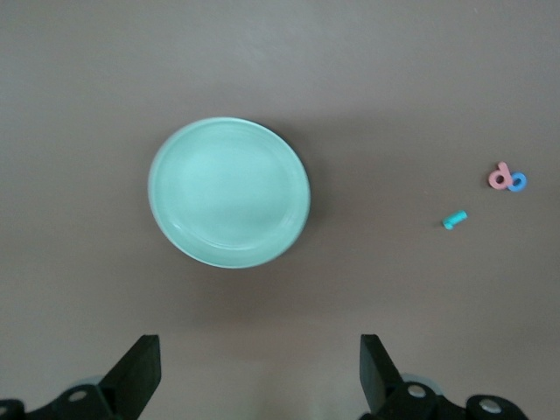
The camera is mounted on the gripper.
[INFO] shift to point the fingers at the pinkish-red letter at (499, 178) (inches): 11.5 to the right, 3.3 up
[INFO] required lateral move for the green plate at (229, 193): left
[INFO] axial distance tip to the pinkish-red letter at (499, 178) (inches): 11.1
[INFO] forward reach from fingertips to the green plate at (229, 193) (inches): 11.1
